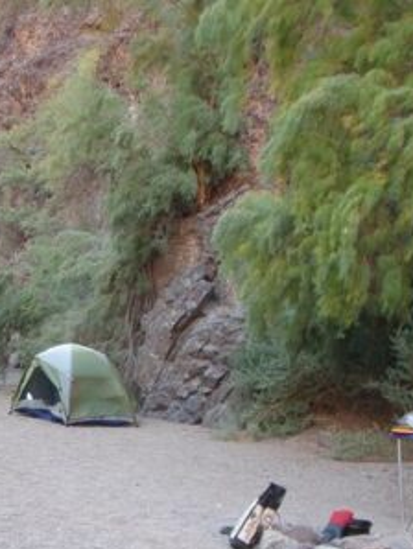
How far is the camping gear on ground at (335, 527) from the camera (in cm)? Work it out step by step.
Endpoints: (347, 508), (324, 542)
Real size ≈ 30.6 cm
Apparent size = √((347 - 324)² + (542 - 508)²) = 41 px
Focal length ≈ 1150 px
Depth = focal length · real size / apparent size = 1150 · 30.6 / 41 = 858.3 cm
